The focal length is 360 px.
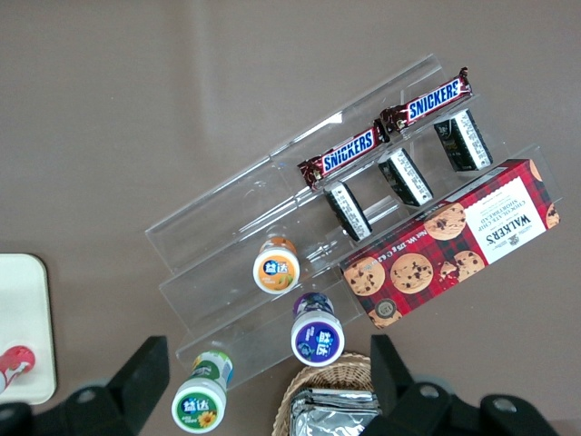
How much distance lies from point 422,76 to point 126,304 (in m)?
0.59

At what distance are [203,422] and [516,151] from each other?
579mm

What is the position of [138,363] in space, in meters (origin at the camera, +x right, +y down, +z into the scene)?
(-0.052, 0.049, 0.119)

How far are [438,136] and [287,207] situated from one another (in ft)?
0.80

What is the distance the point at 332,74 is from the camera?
0.55 meters

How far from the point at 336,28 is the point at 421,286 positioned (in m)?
0.40

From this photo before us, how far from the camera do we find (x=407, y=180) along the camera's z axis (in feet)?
1.38

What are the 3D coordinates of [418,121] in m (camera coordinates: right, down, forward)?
(0.149, -0.114, 0.439)

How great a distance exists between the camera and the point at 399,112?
0.44 metres

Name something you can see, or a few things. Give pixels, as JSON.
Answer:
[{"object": "acrylic step stand", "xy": [272, 237]}]

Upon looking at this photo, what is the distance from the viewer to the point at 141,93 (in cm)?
55.2

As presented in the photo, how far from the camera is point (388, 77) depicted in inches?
21.82

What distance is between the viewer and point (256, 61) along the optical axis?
550 millimetres

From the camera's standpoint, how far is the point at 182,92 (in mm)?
555

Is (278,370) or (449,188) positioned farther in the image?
(278,370)

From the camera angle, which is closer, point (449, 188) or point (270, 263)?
point (270, 263)

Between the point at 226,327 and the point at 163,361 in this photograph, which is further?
the point at 226,327

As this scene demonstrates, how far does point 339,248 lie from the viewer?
0.57m
